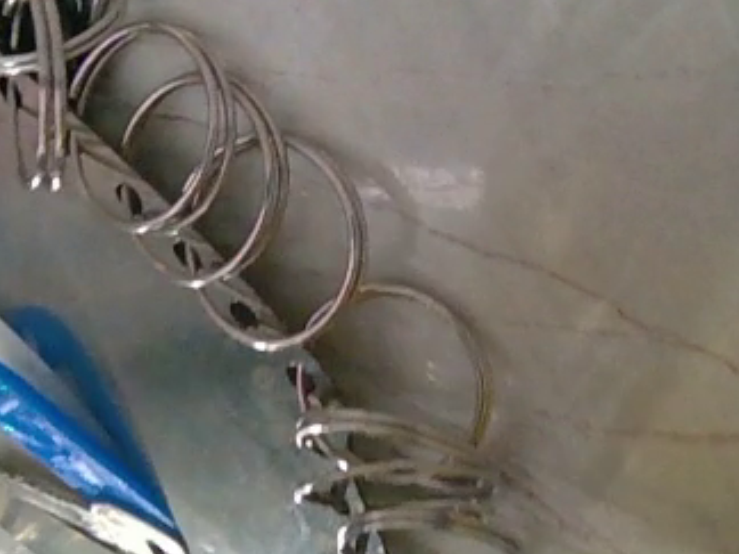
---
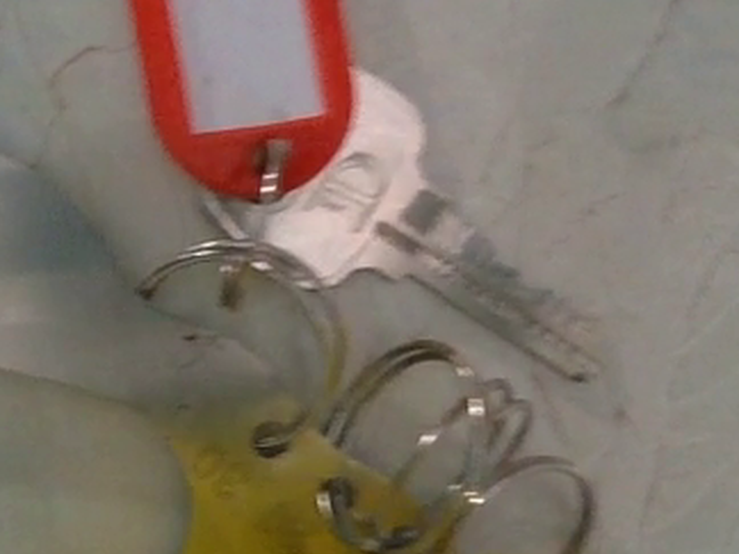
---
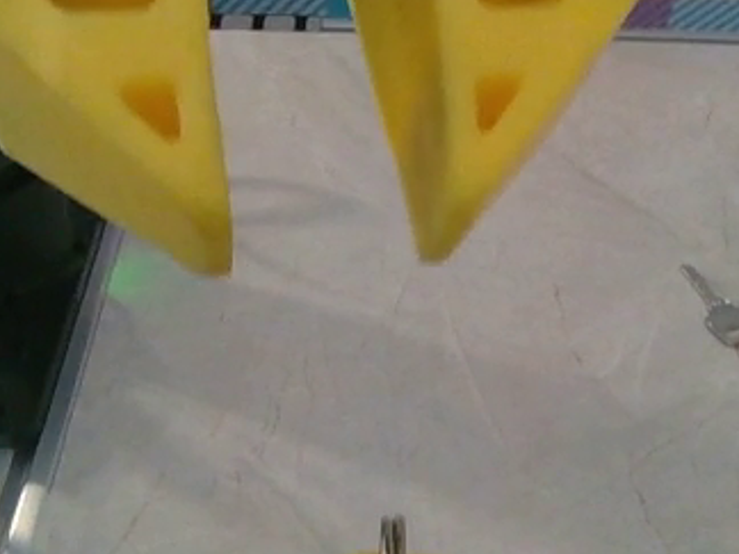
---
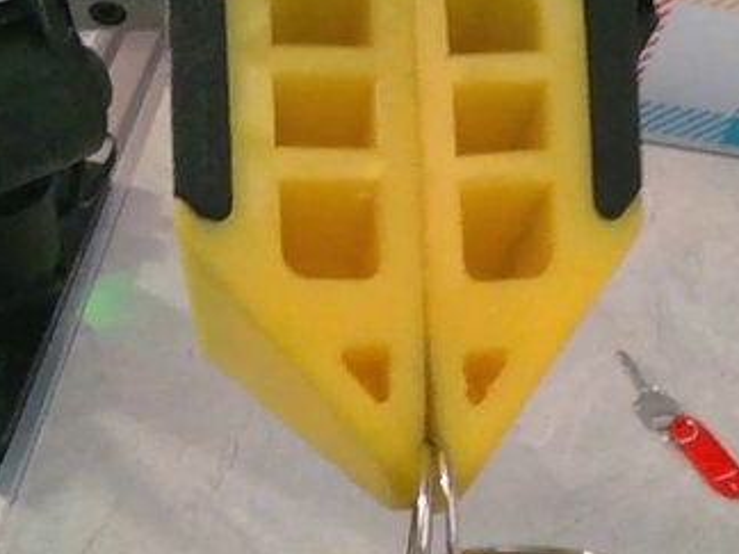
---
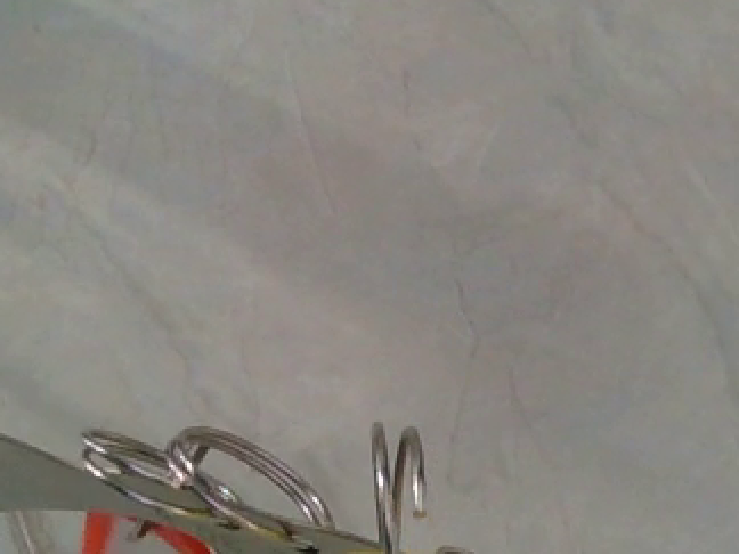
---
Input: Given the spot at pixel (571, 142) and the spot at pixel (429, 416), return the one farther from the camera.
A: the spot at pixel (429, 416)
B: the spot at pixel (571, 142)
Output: B: the spot at pixel (571, 142)
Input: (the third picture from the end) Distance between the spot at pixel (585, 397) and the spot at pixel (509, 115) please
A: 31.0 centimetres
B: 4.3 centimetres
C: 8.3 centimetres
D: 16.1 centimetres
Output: A: 31.0 centimetres
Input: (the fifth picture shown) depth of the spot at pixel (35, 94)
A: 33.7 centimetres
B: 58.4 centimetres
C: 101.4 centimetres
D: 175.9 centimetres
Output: A: 33.7 centimetres
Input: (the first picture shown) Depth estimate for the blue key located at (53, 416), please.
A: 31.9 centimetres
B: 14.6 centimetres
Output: B: 14.6 centimetres
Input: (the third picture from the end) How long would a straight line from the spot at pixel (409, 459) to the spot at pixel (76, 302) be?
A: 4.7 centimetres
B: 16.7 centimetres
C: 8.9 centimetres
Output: B: 16.7 centimetres
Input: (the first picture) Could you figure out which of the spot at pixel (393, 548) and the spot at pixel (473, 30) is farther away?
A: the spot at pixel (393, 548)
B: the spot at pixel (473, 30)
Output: A: the spot at pixel (393, 548)
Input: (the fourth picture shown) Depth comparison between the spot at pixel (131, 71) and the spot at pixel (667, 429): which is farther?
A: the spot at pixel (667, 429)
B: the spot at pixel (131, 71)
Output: B: the spot at pixel (131, 71)
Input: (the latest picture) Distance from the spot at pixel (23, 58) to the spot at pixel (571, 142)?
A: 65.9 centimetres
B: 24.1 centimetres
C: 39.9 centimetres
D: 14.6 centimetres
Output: B: 24.1 centimetres
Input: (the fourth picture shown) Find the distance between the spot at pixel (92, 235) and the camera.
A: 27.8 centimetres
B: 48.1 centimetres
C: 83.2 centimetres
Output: B: 48.1 centimetres
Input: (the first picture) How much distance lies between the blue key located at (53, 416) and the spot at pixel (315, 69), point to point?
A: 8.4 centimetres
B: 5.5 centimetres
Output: A: 8.4 centimetres
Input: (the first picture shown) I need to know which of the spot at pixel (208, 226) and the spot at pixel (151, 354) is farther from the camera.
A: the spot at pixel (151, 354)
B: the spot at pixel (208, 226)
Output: A: the spot at pixel (151, 354)
